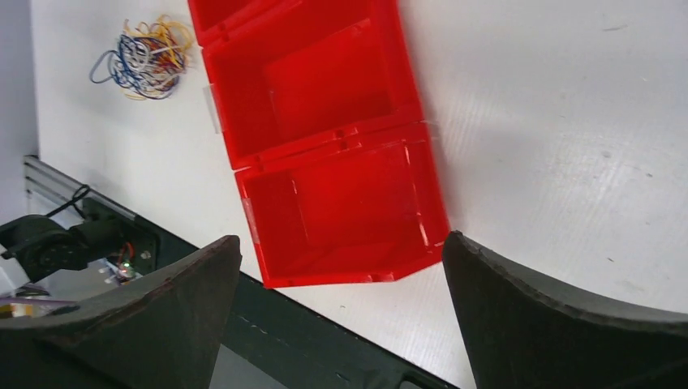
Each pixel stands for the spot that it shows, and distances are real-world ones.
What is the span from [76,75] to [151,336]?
0.66 metres

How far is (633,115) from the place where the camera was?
9.95 inches

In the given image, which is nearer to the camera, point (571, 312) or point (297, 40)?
point (571, 312)

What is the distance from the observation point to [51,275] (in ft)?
1.73

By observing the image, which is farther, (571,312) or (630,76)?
(630,76)

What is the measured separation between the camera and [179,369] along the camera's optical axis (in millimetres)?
94

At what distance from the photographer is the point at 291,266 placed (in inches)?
14.30

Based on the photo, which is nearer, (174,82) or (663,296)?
(663,296)

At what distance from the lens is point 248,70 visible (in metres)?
0.36

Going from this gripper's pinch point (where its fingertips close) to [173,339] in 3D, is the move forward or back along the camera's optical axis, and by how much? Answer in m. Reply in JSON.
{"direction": "back", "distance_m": 0.059}

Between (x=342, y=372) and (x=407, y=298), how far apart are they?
140mm

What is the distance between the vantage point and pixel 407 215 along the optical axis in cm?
34.7

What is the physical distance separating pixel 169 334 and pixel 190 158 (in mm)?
431

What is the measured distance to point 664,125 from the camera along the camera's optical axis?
246 mm

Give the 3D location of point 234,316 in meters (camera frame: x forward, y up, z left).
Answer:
(0.497, -0.169, 0.157)

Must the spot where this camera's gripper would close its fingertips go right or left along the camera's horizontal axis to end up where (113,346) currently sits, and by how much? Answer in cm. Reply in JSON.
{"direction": "left", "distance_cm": 4.4}

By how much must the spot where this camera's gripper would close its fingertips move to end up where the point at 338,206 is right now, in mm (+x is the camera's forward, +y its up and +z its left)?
(231, 8, 5)

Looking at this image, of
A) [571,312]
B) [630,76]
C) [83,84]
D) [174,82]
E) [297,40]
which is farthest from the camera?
[83,84]

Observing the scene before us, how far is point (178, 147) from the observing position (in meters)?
0.48

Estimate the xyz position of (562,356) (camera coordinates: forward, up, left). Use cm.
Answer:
(6.9, -3.2, -4.3)

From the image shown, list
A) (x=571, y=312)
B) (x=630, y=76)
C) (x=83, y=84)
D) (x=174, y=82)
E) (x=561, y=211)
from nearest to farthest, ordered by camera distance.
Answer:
1. (x=571, y=312)
2. (x=630, y=76)
3. (x=561, y=211)
4. (x=174, y=82)
5. (x=83, y=84)

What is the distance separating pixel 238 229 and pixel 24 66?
0.57m

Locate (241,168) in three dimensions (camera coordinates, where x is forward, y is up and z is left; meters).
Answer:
(0.337, 0.028, 0.099)

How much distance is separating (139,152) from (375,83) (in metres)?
0.39

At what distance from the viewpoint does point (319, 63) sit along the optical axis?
35.8 centimetres

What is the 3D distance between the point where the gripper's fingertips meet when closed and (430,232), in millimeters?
167

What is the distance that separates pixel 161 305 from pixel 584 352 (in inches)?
3.57
